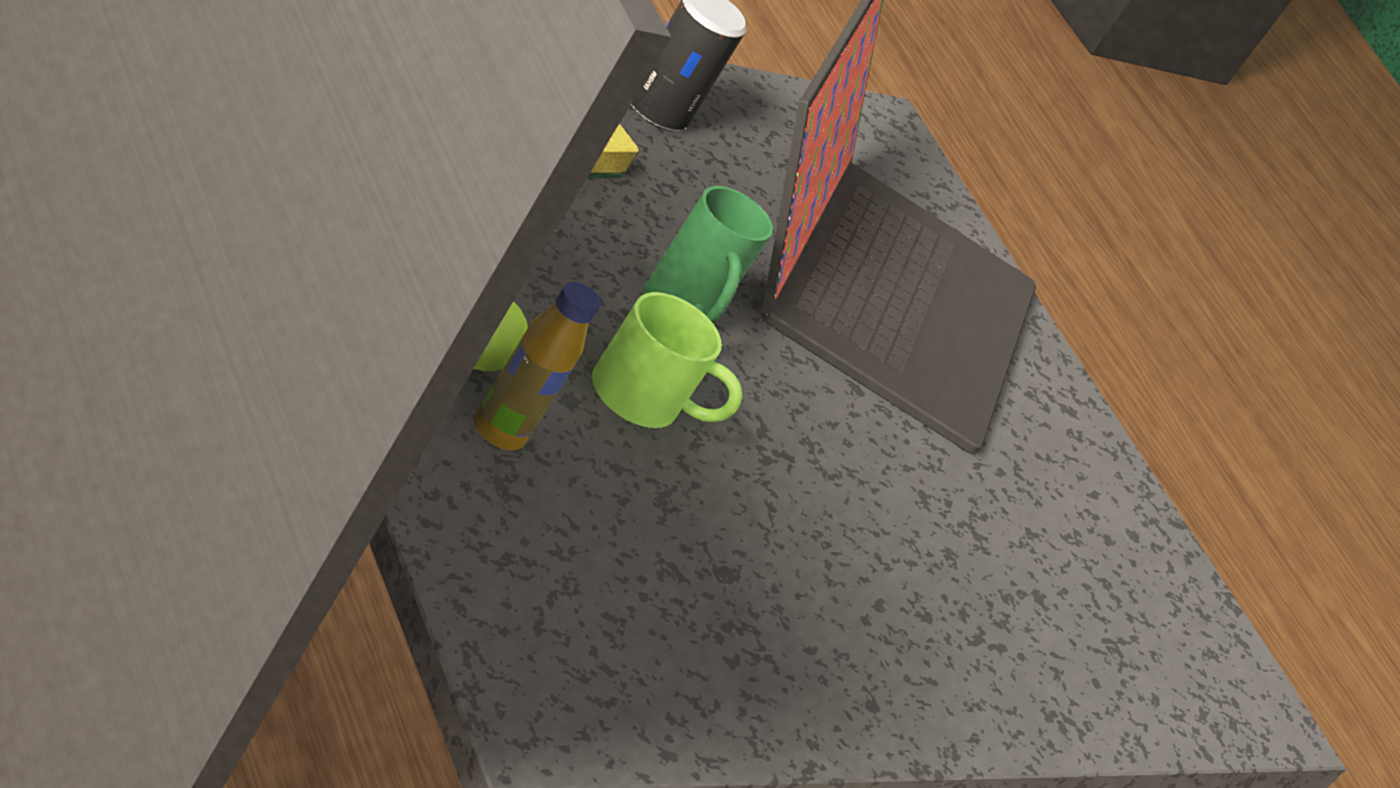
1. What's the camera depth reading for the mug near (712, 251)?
197cm
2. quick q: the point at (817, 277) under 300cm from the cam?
Yes
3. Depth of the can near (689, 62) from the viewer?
220cm
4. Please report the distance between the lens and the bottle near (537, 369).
174cm
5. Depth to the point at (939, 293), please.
226cm
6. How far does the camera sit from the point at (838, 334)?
211cm
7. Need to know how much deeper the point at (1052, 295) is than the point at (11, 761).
260cm
